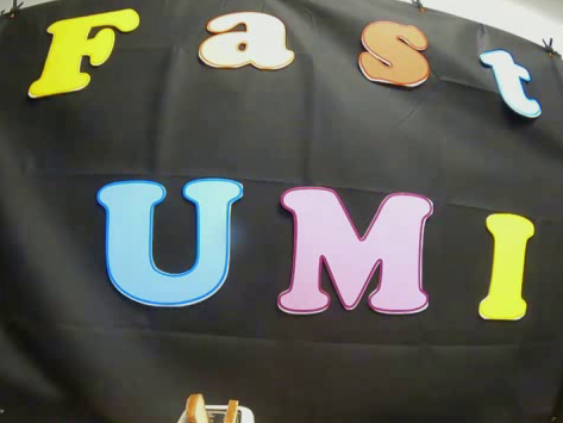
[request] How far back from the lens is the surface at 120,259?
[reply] approximately 30.1 in
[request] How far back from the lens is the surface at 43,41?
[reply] approximately 33.8 in
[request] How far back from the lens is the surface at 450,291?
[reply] approximately 33.0 in
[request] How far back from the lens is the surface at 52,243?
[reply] approximately 29.7 in
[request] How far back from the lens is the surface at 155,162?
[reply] approximately 32.2 in
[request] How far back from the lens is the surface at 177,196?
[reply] approximately 31.8 in
